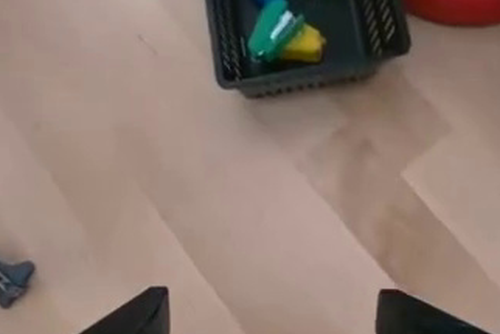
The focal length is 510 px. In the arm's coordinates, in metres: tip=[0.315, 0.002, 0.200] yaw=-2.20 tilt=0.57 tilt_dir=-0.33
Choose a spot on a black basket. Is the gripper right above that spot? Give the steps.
Black basket: pixel (354, 11)
Going straight down, the gripper lands at: (311, 316)
Gap right in the image: about 0.034 m
Gap up in the image: about 0.208 m
Image right, in the arm's axes = (cos(yaw), sin(yaw)) = (cos(-2.20), sin(-2.20)) = (-0.589, -0.808)
Image up, in the arm's axes = (-sin(yaw), cos(yaw)) = (0.808, -0.589)
Move = gap right * image right + gap up * image up = 0.034 * (-0.589, -0.808) + 0.208 * (0.808, -0.589) = (0.148, -0.150) m
Target = tip + move = (0.315, 0.002) + (0.148, -0.150) = (0.463, -0.148) m
Length of the move = sqrt(0.148^2 + (-0.150)^2) = 0.211 m
Lined up (within 0.02 m)? 0.211 >= 0.02, so no
